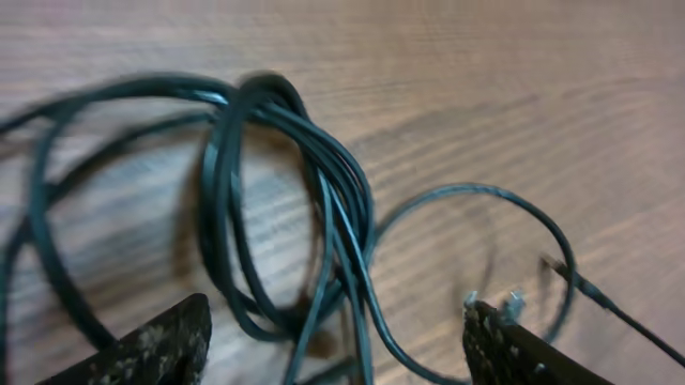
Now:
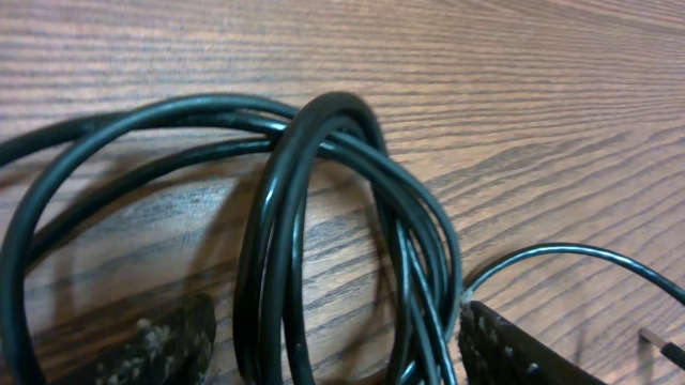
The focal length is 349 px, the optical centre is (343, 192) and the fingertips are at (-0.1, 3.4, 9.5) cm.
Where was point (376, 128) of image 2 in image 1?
[298, 100]
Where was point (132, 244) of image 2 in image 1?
[119, 196]
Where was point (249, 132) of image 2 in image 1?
[200, 105]
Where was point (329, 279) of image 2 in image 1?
[273, 216]
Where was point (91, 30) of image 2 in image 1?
[68, 32]
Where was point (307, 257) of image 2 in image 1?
[255, 200]
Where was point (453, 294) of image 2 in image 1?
[368, 225]
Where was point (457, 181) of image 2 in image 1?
[380, 139]
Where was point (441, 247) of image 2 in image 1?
[358, 190]
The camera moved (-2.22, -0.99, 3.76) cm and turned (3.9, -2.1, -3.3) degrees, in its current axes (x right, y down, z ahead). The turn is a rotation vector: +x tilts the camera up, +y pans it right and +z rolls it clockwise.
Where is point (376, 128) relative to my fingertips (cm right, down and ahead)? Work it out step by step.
Match in image 1: (298, 100)
Lens distortion: small
With the camera's turn undone = (298, 100) rotated by (-3.9, 2.1, 3.3) degrees = (316, 123)
Parallax in x = 316 − 376 = -60 px
Pixels from centre = 316 − 343 = -27 px
Depth = (focal length × move right − pixels from centre × move ahead) / parallax = (349 × (-2.22) − (-27) × 3.76) / (-60) = (-774.78 − (-101.52)) / (-60) = -673.26 / (-60) = 11.2 cm
Right of the camera = (x − centre x) × depth / focal length = (376 − 343) × 11.2 / 349 = 1.1 cm
Down from the camera = (y − centre y) × depth / focal length = (128 − 192) × 11.2 / 349 = -2.1 cm
Offset = (right, down, depth) − fingertips = (1.1, -2.1, 11.2) − (-0.1, 3.4, 9.5) = (1.2, -5.5, 1.7) cm
Between the fingers? no
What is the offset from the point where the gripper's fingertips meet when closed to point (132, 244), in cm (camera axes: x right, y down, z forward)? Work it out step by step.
Match in image 1: (119, 196)
Lens distortion: small
With the camera's turn undone = (119, 196) rotated by (-3.9, 2.1, 3.3) degrees = (136, 207)
Parallax in y = 207 − 244 = -37 px
Pixels from centre = 207 − 192 = 15 px
Depth = (focal length × move down − pixels from centre × move ahead) / parallax = (349 × (-0.99) − 15 × 3.76) / (-37) = (-345.51 − 56.4) / (-37) = -401.91 / (-37) = 10.9 cm
Right of the camera = (x − centre x) × depth / focal length = (132 − 343) × 10.9 / 349 = -6.6 cm
Down from the camera = (y − centre y) × depth / focal length = (244 − 192) × 10.9 / 349 = 1.6 cm
Offset = (right, down, depth) − fingertips = (-6.6, 1.6, 10.9) − (-0.1, 3.4, 9.5) = (-6.5, -1.8, 1.4) cm
Between the fingers? no
